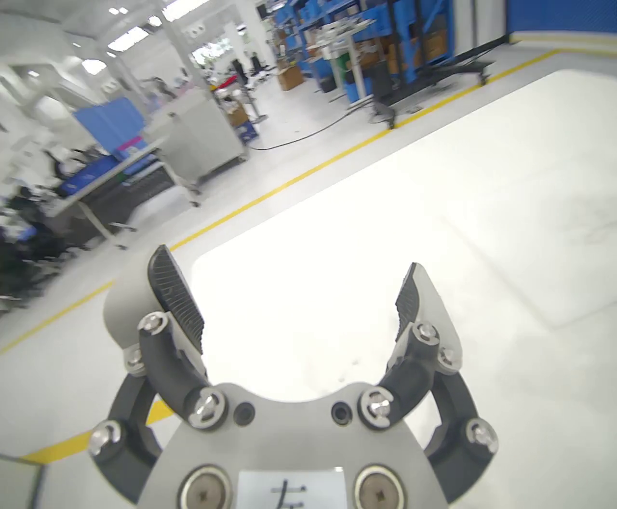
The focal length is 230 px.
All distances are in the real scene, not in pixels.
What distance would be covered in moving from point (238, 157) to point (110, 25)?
1.929 metres

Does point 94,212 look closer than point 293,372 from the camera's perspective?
No

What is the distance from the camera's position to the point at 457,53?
7.724 ft

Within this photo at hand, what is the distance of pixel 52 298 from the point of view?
8.469 ft

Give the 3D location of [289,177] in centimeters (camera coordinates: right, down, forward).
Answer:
(-9.2, -73.3, 219.6)

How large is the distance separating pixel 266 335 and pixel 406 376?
0.879ft

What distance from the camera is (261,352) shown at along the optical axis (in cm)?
30.2

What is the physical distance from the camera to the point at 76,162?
9.249ft

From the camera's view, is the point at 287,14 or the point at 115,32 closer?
the point at 115,32

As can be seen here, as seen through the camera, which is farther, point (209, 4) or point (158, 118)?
point (209, 4)

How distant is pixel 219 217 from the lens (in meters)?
2.211

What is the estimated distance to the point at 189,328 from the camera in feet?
0.317

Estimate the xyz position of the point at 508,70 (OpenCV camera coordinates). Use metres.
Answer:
(1.960, -1.731, 1.942)

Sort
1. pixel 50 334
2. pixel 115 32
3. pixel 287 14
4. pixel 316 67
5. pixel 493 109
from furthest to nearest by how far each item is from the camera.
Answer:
pixel 287 14 > pixel 316 67 > pixel 115 32 > pixel 50 334 > pixel 493 109

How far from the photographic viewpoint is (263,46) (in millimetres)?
5814

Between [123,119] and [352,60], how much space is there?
3.421 meters

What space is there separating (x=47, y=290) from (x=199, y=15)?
6.464 m

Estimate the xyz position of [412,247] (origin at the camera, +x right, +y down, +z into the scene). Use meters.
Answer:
(0.157, -0.010, 0.318)

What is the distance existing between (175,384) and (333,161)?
224.3 cm

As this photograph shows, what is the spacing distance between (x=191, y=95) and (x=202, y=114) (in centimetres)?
24.1

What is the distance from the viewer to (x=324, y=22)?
3.519 metres

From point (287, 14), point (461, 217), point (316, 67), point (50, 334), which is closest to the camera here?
point (461, 217)

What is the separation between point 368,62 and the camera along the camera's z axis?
255.0cm
